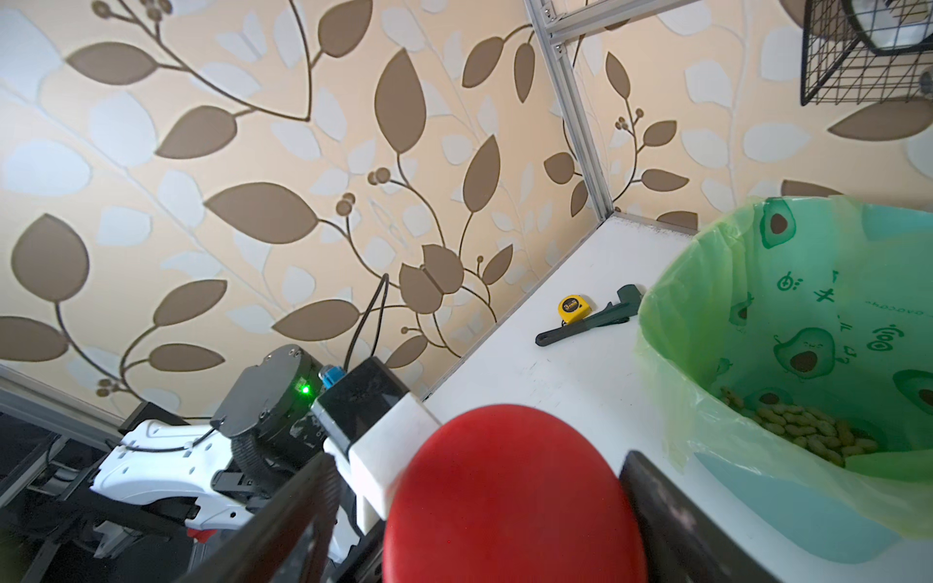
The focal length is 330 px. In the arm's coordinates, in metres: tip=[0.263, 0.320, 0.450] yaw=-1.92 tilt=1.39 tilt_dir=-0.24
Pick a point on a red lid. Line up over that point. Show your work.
Red lid: pixel (510, 505)
Spot straight below the gripper: (476, 471)
Error right in the picture ≈ 0.011 m
Error up in the picture ≈ -0.011 m
Picture right, in the arm's axes = (cos(yaw), sin(yaw)) = (cos(-1.92), sin(-1.92)) = (-0.342, -0.940)
Picture up, in the arm's axes = (-sin(yaw), cos(yaw)) = (0.940, -0.342)
Move = error right × picture right + error up × picture up = 0.011 × (-0.342, -0.940) + (-0.011) × (0.940, -0.342) = (-0.014, -0.007) m
New position = tip + move = (0.263, 0.320) + (-0.014, -0.007) = (0.249, 0.313) m
Length of the move = √((-0.014)² + (-0.007)²) = 0.016 m
Already lined up (within 0.02 m)? 0.016 < 0.02, so yes
